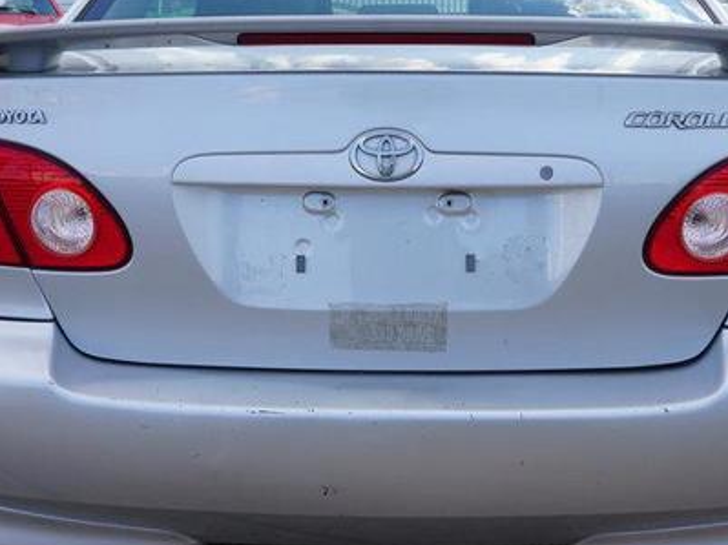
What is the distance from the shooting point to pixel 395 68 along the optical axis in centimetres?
152

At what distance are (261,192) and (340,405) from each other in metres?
0.37

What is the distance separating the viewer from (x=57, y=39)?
1.59 m

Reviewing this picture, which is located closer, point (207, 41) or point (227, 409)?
point (227, 409)

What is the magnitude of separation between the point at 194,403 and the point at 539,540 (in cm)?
63

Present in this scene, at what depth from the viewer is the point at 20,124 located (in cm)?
155

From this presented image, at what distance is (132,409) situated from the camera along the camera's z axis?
1.49 metres

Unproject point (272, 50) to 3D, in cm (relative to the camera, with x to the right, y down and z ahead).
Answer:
(-17, -41, 165)

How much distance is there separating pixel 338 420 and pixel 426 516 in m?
0.22

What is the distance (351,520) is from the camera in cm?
153

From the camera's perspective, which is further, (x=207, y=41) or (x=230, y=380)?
(x=207, y=41)

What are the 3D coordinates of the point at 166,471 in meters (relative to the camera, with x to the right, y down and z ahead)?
(-0.32, 0.32, 1.50)

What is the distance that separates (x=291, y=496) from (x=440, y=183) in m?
0.56

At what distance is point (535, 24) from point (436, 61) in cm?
18

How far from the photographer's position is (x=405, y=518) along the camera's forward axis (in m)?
1.51

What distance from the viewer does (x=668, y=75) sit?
4.90 feet

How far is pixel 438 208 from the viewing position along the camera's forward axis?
1.46m

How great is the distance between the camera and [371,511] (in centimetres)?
151

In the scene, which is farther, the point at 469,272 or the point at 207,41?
the point at 207,41

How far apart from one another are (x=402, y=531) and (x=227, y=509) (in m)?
0.29

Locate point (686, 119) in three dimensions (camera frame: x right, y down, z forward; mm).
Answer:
(534, -253, 1467)
